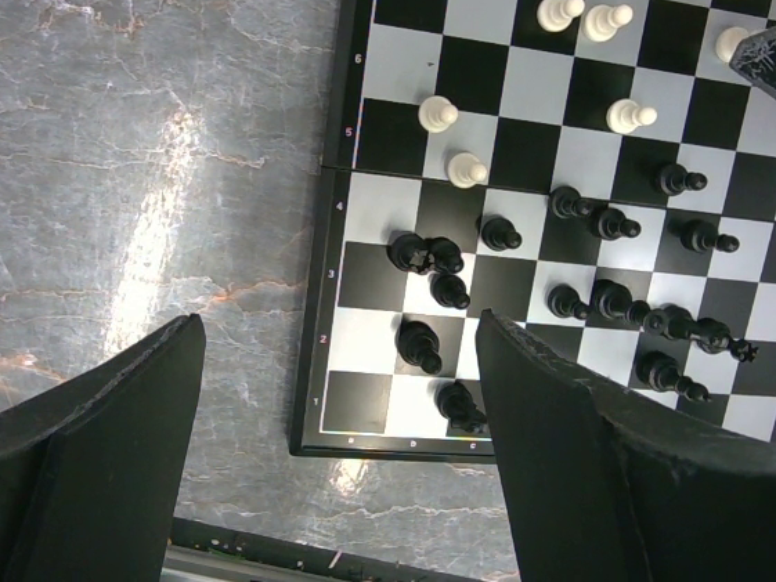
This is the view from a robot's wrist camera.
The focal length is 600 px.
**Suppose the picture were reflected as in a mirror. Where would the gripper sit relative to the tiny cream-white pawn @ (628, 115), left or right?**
right

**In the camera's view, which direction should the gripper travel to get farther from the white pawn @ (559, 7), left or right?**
left

